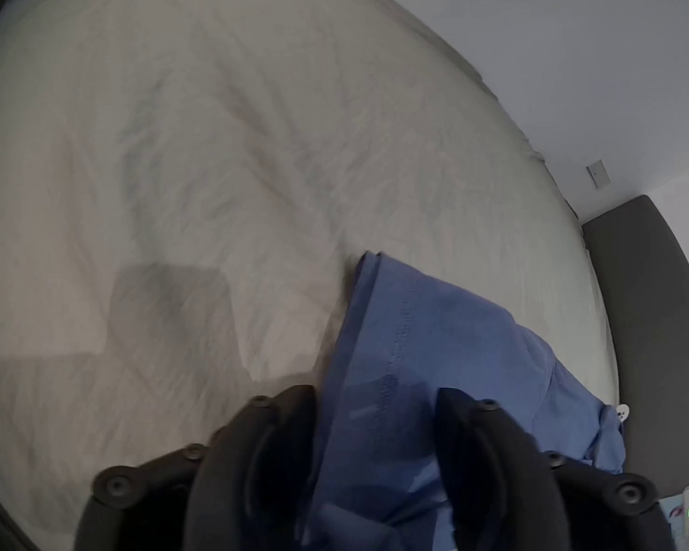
From the viewpoint of this photo, the spot at <544, 77> is 28 inches away.
The real-world distance between the spot at <181, 163> and the spot at <508, 252> is approximately 14 inches.
The straight-line distance between the spot at <225, 129> and the spot at <406, 202> is 6 inches.
Measured from the camera, the farther of the spot at <181, 163> and the spot at <225, 129> is the spot at <225, 129>.
Comparing the spot at <508, 252> with the spot at <406, 202>, the object at greater depth is the spot at <508, 252>.
